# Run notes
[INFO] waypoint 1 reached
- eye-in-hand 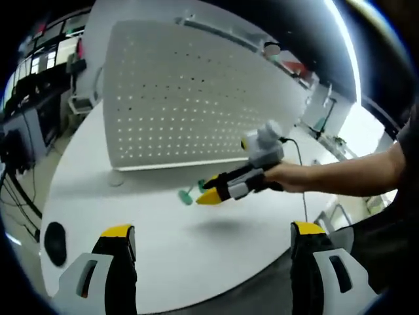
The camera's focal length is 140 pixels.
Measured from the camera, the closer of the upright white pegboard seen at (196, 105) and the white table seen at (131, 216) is the white table.
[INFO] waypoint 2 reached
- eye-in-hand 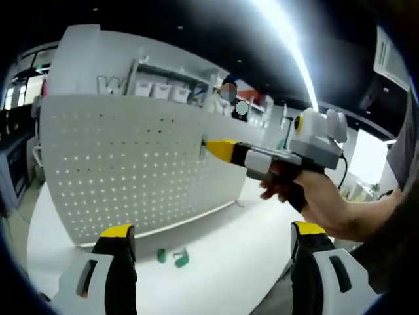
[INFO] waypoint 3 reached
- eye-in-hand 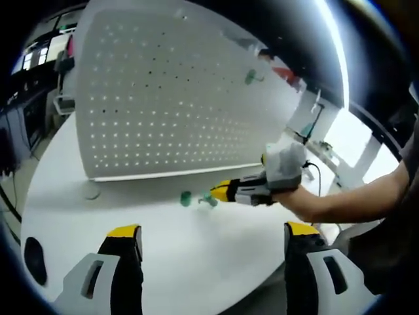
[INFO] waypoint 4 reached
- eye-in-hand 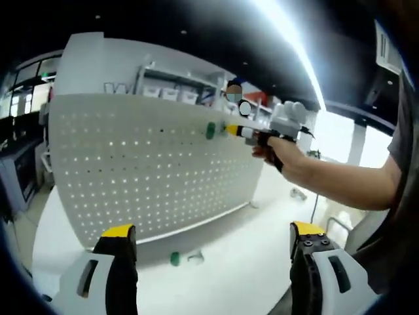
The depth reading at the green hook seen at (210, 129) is 347 millimetres.
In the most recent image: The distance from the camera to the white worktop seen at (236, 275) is 265 millimetres.
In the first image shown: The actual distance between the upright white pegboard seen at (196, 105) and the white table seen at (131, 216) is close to 299 millimetres.
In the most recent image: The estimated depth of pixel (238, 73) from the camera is 3290 millimetres.
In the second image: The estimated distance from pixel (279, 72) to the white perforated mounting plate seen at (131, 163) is 3755 millimetres.
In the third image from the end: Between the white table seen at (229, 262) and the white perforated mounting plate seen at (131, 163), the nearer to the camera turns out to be the white perforated mounting plate.
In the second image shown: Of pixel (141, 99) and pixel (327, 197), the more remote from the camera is pixel (141, 99).
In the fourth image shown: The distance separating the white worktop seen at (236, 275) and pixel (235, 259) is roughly 59 millimetres.
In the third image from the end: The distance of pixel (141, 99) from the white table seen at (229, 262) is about 464 millimetres.
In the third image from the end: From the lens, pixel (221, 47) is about 2229 millimetres away.
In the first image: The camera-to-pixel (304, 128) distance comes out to 1871 millimetres.
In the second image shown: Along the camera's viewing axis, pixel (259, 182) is 990 millimetres out.
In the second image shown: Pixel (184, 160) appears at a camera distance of 356 millimetres.
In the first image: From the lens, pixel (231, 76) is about 299 millimetres away.
